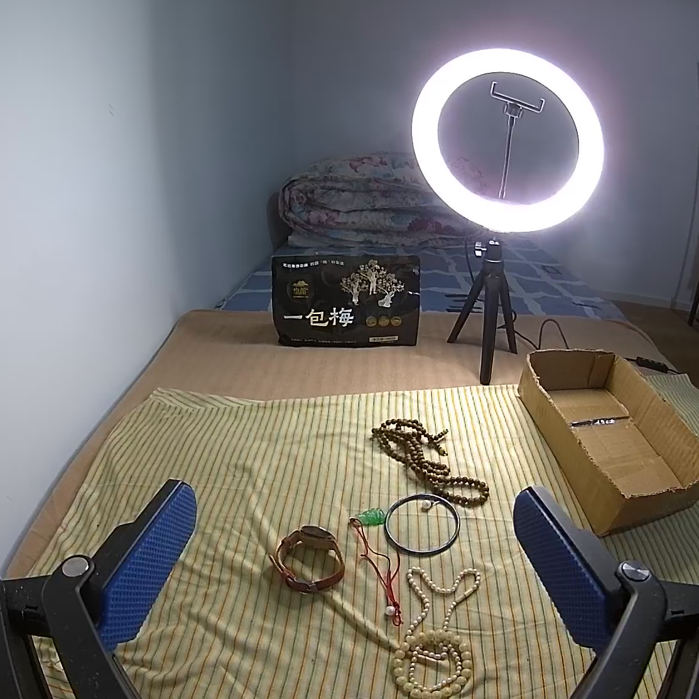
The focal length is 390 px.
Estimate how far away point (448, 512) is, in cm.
35.0
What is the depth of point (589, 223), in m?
1.59
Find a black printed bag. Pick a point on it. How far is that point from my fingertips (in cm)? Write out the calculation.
Where the fingertips would meet: at (349, 478), depth: about 13.1 cm
Black printed bag: at (347, 301), depth: about 60.9 cm
Forward = object depth - fingertip depth = 60.9 - 13.1 = 47.8 cm
Right of the fingertips: about -0.5 cm
Down from the fingertips: about -15.6 cm
Straight-line distance = sqrt(forward^2 + right^2 + down^2) = sqrt(47.8^2 + (-0.5)^2 + (-15.6)^2) = 50.3 cm
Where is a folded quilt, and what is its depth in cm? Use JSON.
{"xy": [363, 197], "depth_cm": 118.6}
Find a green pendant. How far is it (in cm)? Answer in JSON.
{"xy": [371, 518], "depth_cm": 34.9}
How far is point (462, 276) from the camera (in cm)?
101.0
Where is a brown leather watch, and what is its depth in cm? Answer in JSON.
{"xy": [311, 556], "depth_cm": 31.8}
